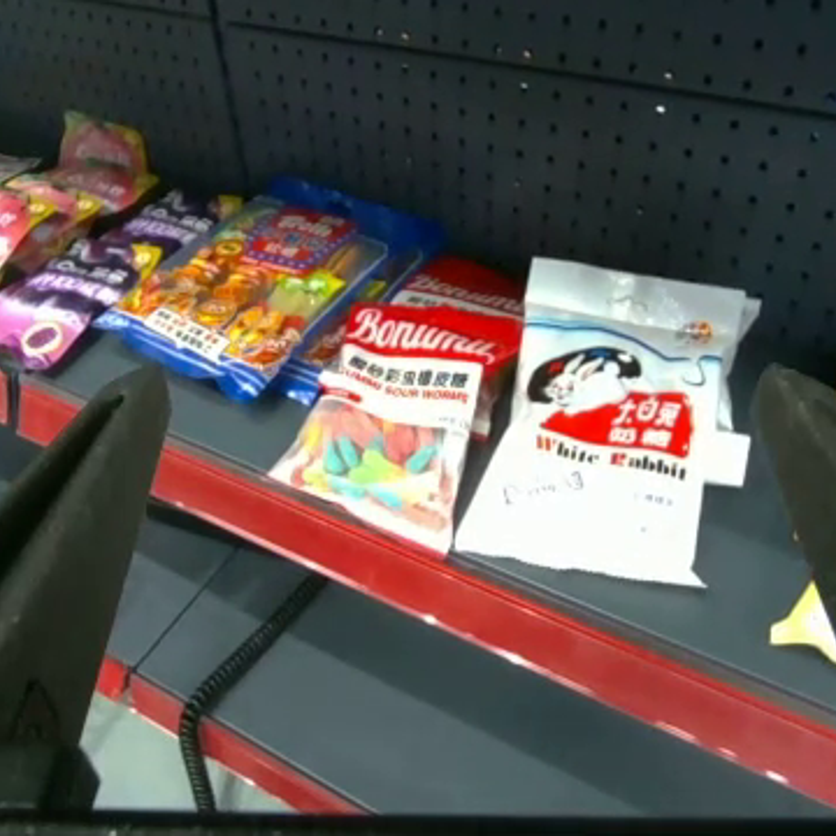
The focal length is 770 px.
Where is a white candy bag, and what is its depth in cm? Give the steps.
Position in the image: (611, 419)
Opposite edges: (512, 407), (746, 445)
Size in pixels = √((746 - 512)² + (445 - 407)²) = 237 px
Actual size ≈ 14.4 cm
Depth = focal length × actual size / size in pixels = 770 × 14.4 / 237 = 46.8 cm
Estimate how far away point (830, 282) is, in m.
0.545
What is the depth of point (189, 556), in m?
0.938
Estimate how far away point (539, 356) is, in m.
0.505
